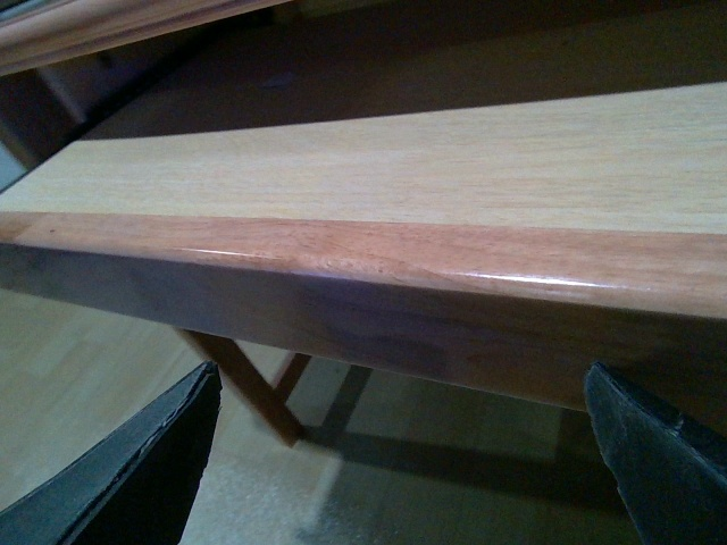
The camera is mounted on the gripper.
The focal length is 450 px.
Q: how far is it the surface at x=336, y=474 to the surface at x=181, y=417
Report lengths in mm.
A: 808 millimeters
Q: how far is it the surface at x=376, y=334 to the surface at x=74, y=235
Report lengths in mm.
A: 133 millimeters
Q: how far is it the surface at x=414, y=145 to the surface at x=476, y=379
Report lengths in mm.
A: 105 millimeters
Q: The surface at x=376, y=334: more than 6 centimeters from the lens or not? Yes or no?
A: Yes
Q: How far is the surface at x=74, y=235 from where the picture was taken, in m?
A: 0.179 meters
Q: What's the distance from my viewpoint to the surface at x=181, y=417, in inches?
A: 3.2 inches
